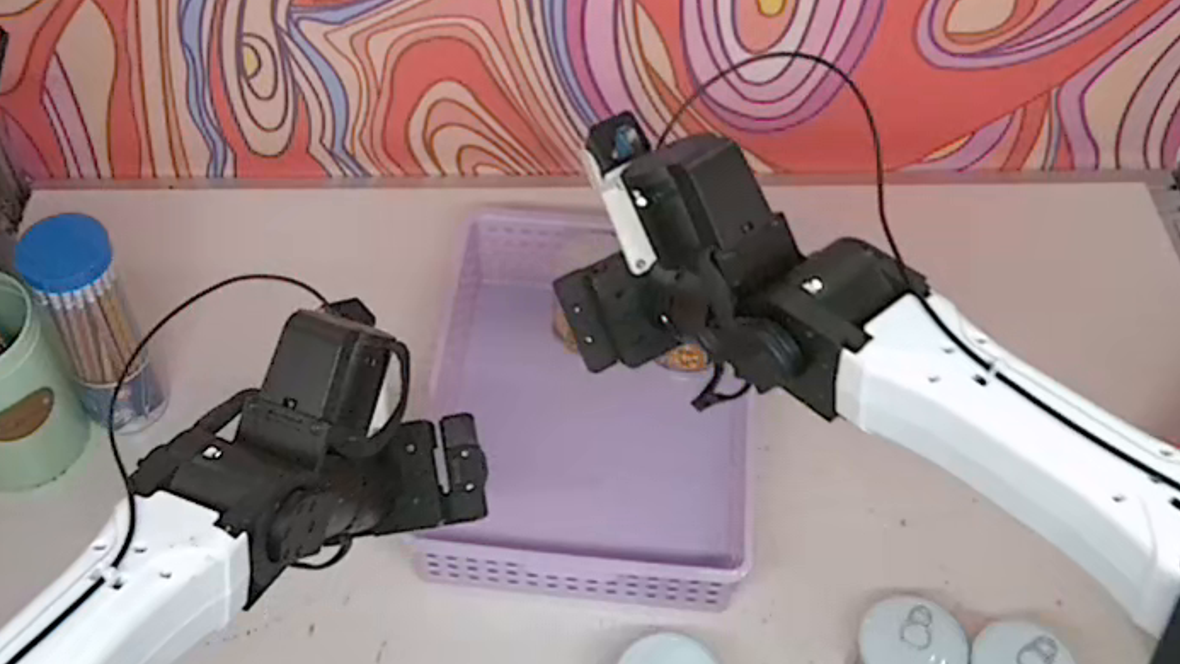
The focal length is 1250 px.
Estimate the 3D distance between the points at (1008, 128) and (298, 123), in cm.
69.7
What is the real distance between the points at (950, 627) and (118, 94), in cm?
86.6
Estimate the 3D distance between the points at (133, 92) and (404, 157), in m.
0.26
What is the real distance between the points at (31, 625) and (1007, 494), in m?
0.42
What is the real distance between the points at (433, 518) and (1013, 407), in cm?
35.3
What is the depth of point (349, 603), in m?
0.95
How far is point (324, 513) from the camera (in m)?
0.64
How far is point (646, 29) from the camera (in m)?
1.15
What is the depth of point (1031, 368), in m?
0.57
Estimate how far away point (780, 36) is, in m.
1.15
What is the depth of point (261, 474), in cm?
60.2
